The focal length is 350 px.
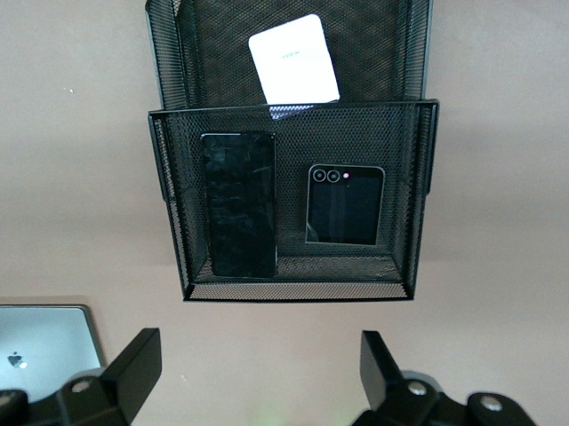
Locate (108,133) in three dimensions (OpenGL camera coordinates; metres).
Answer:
(-0.242, 0.110, -0.462)

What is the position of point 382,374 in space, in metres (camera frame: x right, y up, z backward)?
(0.032, -0.054, -0.115)

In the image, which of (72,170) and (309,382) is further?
(309,382)

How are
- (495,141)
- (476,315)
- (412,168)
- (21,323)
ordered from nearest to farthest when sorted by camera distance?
(412,168) → (495,141) → (476,315) → (21,323)

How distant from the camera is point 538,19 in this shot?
38.8 centimetres

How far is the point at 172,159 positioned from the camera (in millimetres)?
336

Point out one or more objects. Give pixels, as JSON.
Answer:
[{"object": "tray", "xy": [293, 108]}]

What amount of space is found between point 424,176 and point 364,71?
0.17 meters

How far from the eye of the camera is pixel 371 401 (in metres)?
0.13

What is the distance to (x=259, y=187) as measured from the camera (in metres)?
0.34

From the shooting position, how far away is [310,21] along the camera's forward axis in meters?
0.37

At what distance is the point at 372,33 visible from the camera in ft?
1.31

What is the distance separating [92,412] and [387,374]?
3.56 inches

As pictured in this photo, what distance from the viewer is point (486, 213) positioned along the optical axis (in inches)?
18.58

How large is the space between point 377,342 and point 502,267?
1.514 ft

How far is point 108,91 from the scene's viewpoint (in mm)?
443

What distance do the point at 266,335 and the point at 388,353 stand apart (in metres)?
0.47

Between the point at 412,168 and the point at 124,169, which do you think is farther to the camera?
the point at 124,169
